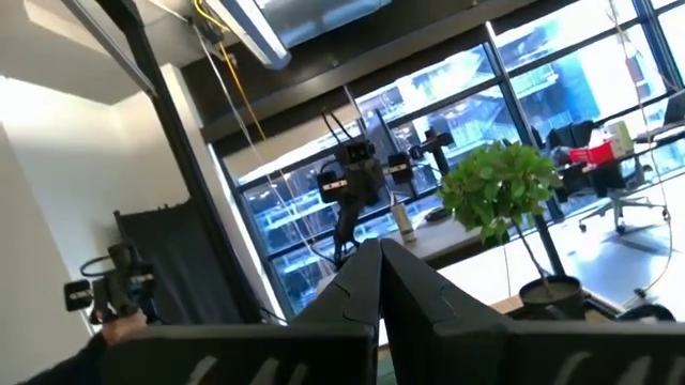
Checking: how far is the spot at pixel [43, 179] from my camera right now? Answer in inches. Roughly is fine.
106 in.
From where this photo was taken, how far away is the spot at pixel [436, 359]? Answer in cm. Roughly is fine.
6 cm.
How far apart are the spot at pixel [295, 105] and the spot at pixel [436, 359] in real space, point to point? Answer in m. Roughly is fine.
3.83 m.
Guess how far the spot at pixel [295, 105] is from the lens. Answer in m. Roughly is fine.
3.71 m.
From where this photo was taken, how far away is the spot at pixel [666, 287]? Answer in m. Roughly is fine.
2.16 m.
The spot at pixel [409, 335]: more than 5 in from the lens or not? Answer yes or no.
No.
